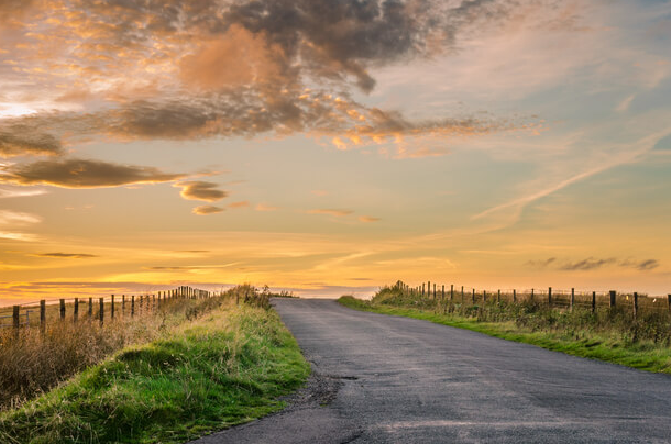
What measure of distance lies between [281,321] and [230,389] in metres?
17.6

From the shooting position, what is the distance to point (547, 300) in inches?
1769

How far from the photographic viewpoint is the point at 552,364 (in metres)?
16.7

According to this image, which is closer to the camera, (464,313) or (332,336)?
(332,336)

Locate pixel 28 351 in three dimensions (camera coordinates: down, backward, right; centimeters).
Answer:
(376, -1703, -894)

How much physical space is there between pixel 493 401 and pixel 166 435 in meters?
5.75

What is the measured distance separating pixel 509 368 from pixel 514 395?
3809 millimetres

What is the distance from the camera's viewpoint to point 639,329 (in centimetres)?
2178

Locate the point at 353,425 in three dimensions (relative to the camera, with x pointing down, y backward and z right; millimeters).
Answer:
(3106, -9049, 273)

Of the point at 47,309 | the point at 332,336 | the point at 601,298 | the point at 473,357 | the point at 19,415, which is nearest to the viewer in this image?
the point at 19,415

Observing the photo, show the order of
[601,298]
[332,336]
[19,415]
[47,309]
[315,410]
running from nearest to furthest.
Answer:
[19,415], [315,410], [332,336], [601,298], [47,309]

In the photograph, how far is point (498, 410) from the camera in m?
10.1

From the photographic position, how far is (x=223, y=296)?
1697 inches

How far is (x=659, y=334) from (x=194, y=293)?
55204 mm

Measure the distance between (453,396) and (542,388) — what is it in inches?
91.8

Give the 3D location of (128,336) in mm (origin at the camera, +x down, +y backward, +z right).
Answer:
(3784, -19323, -6820)

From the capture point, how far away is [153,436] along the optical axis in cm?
870

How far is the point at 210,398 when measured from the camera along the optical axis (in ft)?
35.4

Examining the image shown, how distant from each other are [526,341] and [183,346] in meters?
15.4

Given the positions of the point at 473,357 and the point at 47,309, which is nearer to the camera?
the point at 473,357

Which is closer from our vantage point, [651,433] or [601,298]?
[651,433]

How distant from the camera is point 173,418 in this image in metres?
9.51

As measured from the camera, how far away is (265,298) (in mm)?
41523
